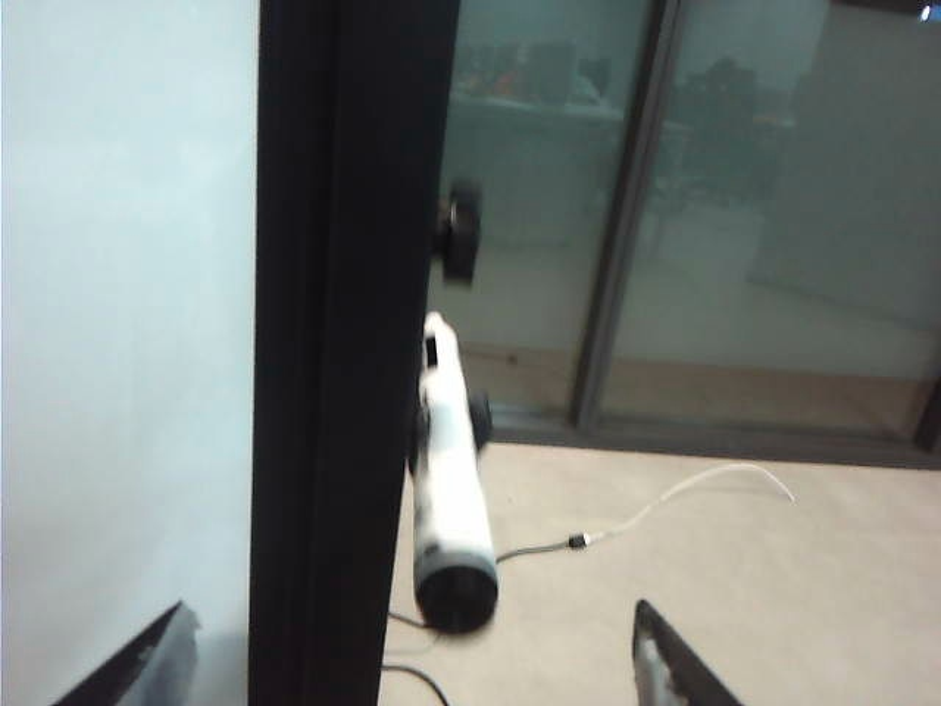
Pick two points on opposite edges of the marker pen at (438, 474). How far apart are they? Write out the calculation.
Actual size ≈ 1.6 cm
Opposite edges: (409, 475), (478, 473)
Size in the image = √((478 - 409)² + (475 - 473)²) = 69 px
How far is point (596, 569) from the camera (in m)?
1.431
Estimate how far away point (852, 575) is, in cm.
153.1
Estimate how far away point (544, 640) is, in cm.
123.1
